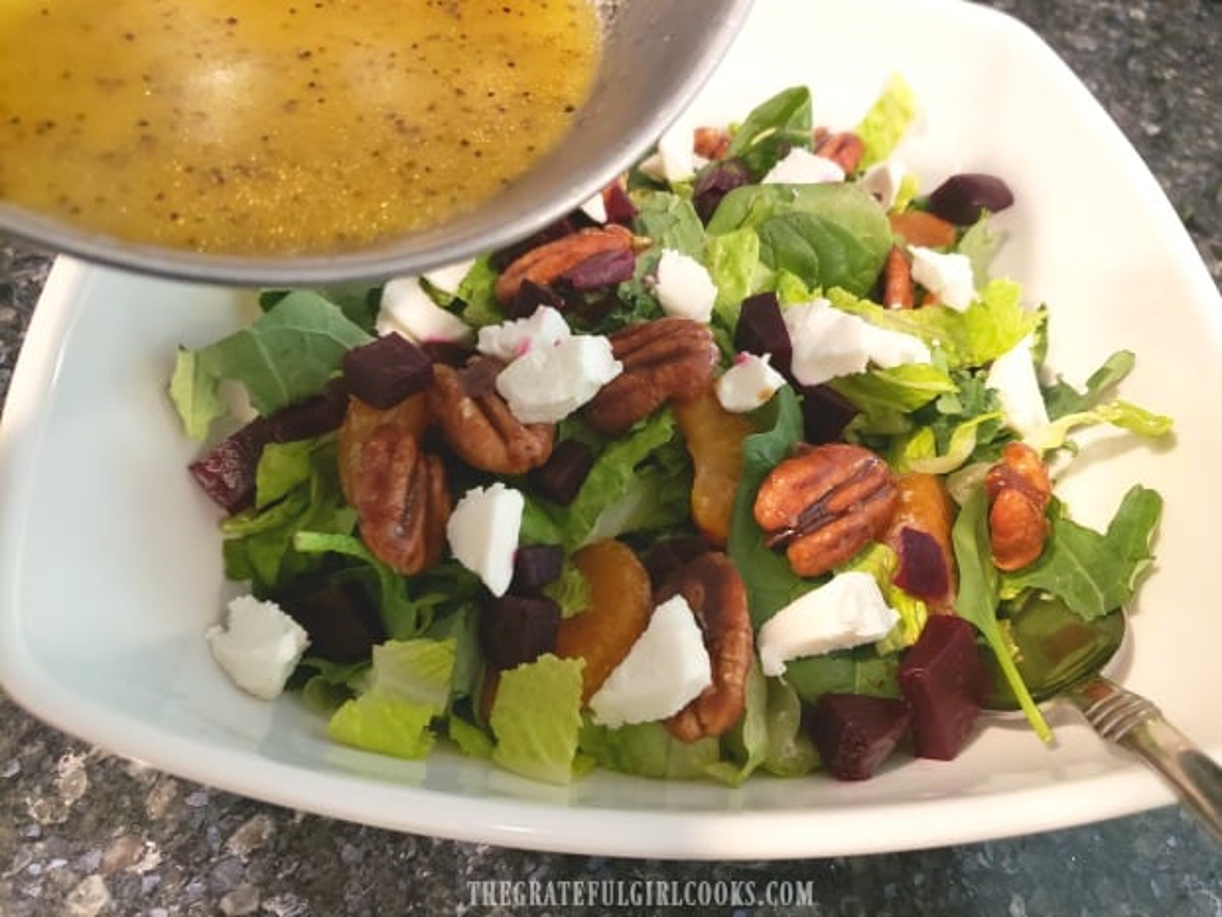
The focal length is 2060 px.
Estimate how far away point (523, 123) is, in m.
0.342
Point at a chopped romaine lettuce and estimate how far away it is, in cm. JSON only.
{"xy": [539, 718], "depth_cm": 35.2}
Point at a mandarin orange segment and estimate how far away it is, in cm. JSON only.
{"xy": [606, 612], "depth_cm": 37.2}
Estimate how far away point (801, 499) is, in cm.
37.2
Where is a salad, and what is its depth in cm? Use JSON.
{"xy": [667, 470], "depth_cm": 39.5}
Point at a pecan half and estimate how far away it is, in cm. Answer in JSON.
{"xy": [718, 639], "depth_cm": 36.1}
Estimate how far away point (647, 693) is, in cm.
35.2
